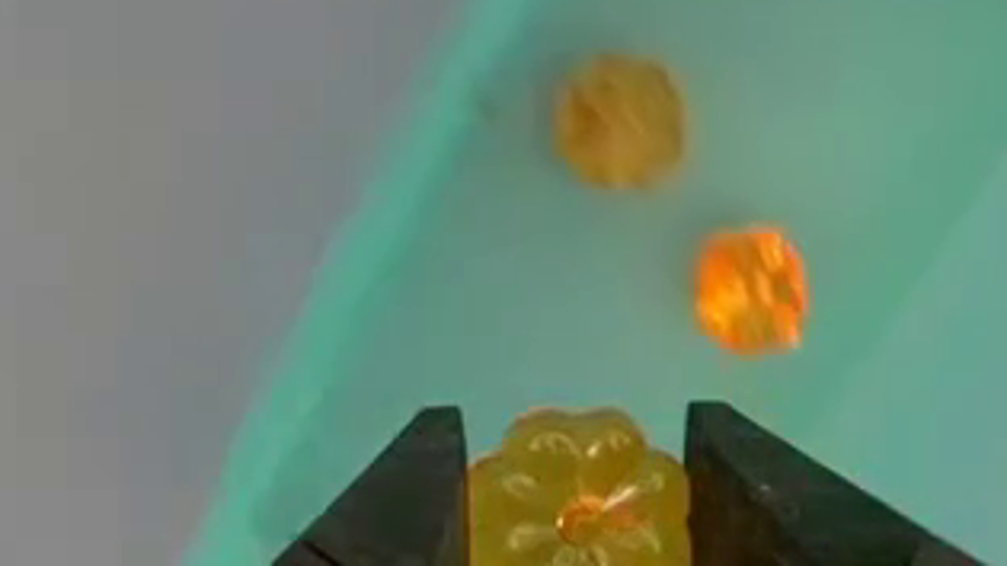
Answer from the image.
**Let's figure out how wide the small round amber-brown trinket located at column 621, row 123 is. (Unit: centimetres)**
2.2 centimetres

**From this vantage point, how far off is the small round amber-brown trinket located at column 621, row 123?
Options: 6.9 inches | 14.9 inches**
6.9 inches

